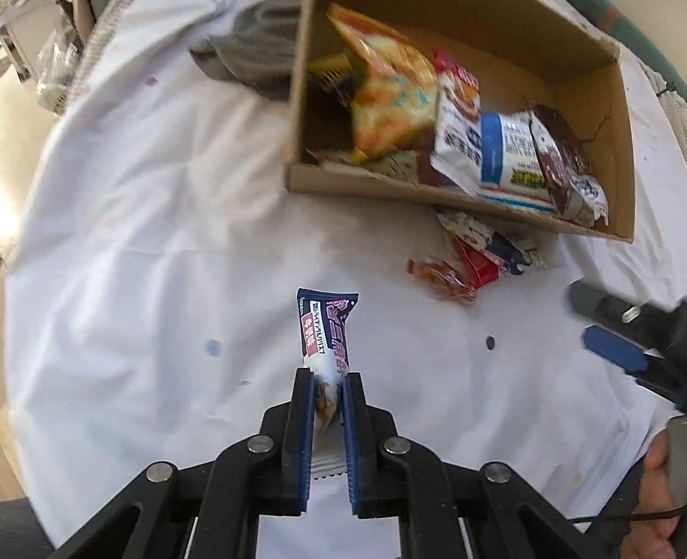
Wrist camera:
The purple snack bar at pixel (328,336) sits 0.128m from the camera.
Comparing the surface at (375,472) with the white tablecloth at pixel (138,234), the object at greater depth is the white tablecloth at pixel (138,234).
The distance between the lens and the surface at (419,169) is 0.194m.
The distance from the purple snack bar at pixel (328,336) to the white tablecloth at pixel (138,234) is 0.160m.
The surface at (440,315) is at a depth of 0.225m.
